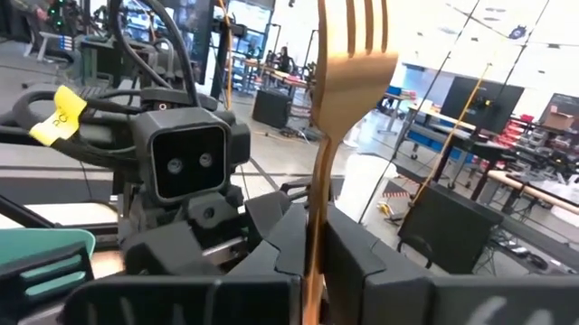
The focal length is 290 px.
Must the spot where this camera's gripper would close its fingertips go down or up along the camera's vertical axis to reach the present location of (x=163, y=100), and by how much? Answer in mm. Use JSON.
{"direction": "up", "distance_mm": 64}

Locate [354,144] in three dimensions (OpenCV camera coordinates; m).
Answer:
(1.112, -0.327, 4.936)

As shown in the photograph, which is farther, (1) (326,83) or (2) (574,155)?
(2) (574,155)

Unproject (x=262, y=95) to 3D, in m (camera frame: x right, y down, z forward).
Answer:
(-0.404, -1.116, 4.739)

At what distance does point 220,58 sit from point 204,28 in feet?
1.400

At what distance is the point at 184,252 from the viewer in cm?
13.3

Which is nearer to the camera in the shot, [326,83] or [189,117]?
[326,83]

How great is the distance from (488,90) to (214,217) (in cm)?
309.4

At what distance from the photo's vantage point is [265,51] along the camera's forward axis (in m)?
5.210

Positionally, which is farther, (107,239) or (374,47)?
(107,239)

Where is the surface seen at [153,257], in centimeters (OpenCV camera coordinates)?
(-5.9, 4.1, 12.9)

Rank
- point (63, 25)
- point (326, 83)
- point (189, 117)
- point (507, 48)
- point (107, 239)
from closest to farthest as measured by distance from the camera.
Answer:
point (326, 83) → point (189, 117) → point (107, 239) → point (63, 25) → point (507, 48)

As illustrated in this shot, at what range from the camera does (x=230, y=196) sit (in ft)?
0.619

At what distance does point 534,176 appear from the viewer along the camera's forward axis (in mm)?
2250

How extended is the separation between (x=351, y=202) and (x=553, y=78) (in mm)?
3717

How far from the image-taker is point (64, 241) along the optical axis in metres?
0.505

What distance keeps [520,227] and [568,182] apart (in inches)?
25.77

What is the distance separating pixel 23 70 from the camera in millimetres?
3470

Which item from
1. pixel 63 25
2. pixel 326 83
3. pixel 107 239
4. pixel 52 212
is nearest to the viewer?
pixel 326 83

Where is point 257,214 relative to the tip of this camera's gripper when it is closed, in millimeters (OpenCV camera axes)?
(-28, 10, 57)

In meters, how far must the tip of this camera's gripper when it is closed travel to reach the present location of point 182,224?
0.072

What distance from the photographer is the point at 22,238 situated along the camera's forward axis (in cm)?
48.4

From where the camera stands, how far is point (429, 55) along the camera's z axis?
4.861m

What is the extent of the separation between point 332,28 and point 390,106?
5.752 m

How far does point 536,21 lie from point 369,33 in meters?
5.635

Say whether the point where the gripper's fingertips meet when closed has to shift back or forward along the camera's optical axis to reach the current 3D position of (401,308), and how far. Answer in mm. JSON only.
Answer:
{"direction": "back", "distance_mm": 61}

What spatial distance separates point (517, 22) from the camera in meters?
4.204
